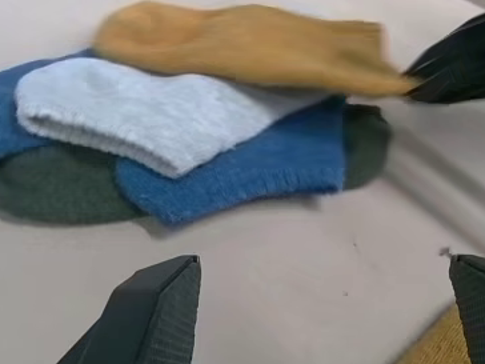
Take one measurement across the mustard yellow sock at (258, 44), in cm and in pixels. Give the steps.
Actual span ≈ 15.2 cm
Endpoints: (99, 27), (385, 59)
Apparent span = √((385 - 99)² + (59 - 27)²) = 288 px
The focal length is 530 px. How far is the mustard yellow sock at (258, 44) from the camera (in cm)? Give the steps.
Distance from the camera = focal length × actual span / apparent span = 530 × 15.2 / 288 = 28.0 cm
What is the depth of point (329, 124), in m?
0.247
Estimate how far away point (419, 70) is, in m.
0.236
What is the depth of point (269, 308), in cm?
18.4
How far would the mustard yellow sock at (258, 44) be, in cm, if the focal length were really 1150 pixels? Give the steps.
Distance from the camera = focal length × actual span / apparent span = 1150 × 15.2 / 288 = 60.7 cm
